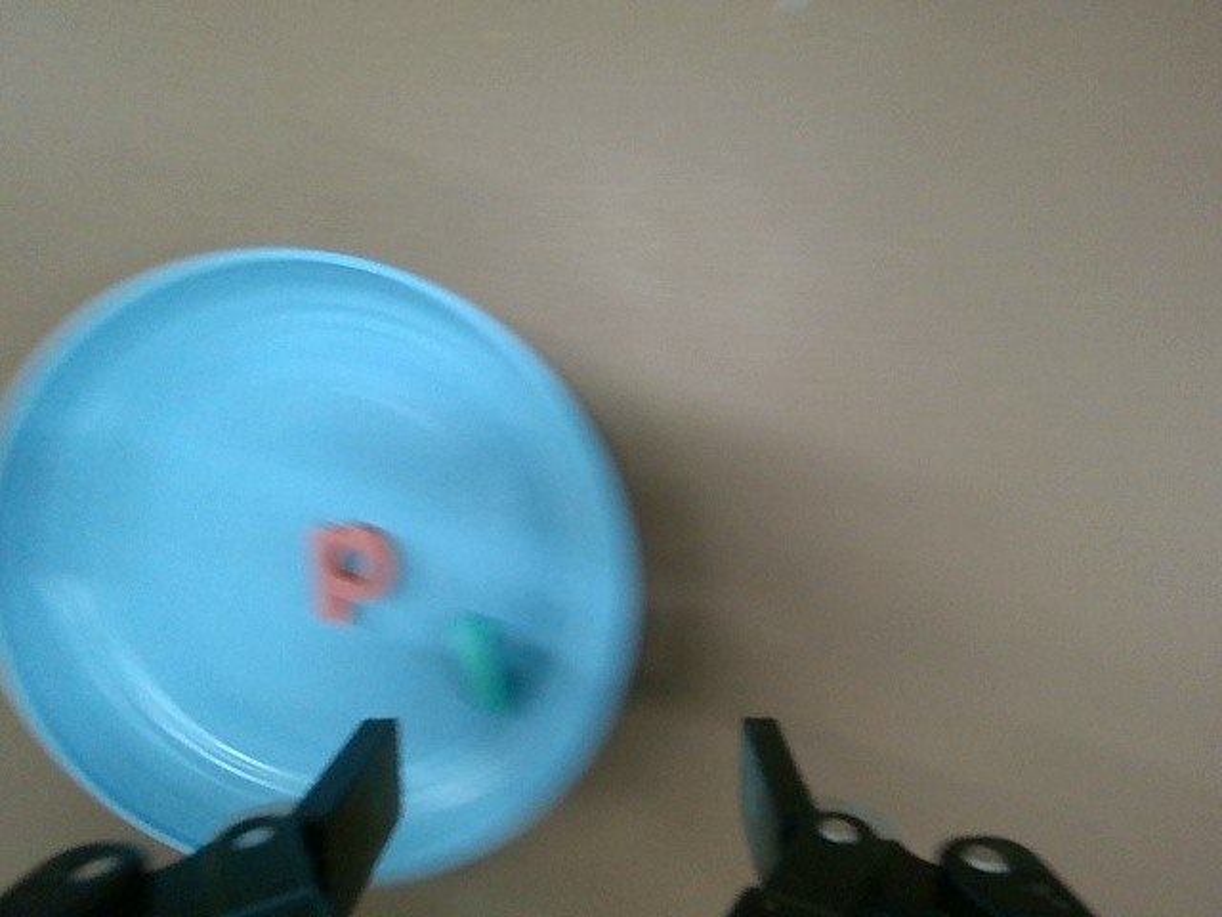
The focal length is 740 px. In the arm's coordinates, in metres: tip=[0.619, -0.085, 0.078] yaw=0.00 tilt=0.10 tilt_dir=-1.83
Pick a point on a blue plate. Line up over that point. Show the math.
Blue plate: pixel (308, 505)
Going straight down, the gripper lands at: (588, 630)
Offset right in the image ≈ -0.092 m
Offset up in the image ≈ 0.037 m
Image right, in the arm's axes = (cos(yaw), sin(yaw)) = (cos(0.00), sin(0.00)) = (1.000, 0.000)
Image up, in the arm's axes = (-sin(yaw), cos(yaw)) = (0.000, 1.000)
Move = offset right × image right + offset up × image up = -0.092 × (1.000, 0.000) + 0.037 × (0.000, 1.000) = (-0.092, 0.037) m
Target = tip + move = (0.619, -0.085) + (-0.092, 0.037) = (0.527, -0.048) m
Length of the move = √((-0.092)² + 0.037²) = 0.099 m
Lined up already (within 0.02 m)? 0.099 ≥ 0.02, so no
